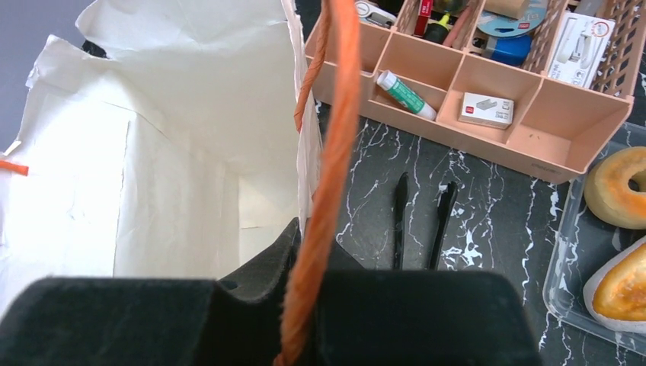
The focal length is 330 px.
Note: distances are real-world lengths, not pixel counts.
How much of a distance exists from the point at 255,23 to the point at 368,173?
0.857 feet

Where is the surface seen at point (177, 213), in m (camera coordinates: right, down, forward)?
(-0.100, 0.019, 0.227)

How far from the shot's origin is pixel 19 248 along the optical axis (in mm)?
155

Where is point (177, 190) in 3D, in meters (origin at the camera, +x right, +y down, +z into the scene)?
(-0.101, 0.003, 0.228)

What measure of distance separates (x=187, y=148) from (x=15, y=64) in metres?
0.41

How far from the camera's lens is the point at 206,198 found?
262 mm

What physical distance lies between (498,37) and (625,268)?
0.29 metres

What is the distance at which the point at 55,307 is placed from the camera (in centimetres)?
3.2

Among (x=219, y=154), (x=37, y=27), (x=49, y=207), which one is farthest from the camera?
(x=37, y=27)

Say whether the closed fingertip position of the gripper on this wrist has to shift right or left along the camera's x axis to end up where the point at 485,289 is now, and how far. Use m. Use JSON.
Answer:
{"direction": "right", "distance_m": 0.025}

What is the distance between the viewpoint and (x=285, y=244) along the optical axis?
106mm

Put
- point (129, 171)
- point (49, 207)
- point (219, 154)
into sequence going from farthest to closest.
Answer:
point (219, 154) > point (129, 171) > point (49, 207)

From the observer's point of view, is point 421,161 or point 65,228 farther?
point 421,161

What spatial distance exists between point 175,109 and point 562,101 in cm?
37.4

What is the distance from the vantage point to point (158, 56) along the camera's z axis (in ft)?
0.58

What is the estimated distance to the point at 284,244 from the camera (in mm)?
106

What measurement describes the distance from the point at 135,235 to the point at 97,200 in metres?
0.03

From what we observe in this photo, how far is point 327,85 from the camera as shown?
0.40 m

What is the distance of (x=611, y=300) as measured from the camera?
30.8cm

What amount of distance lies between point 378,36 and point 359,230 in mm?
220

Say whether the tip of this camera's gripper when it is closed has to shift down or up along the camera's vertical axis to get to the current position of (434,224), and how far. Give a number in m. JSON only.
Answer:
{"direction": "down", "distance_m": 0.027}

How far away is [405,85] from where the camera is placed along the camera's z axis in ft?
1.21

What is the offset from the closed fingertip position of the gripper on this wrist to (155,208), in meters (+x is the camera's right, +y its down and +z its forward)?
(-0.097, -0.003, 0.058)

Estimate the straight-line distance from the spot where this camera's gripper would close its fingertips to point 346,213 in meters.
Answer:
0.25

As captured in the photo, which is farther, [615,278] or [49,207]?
[615,278]

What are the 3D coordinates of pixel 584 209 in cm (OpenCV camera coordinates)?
(29.9, 2.6, 37.3)
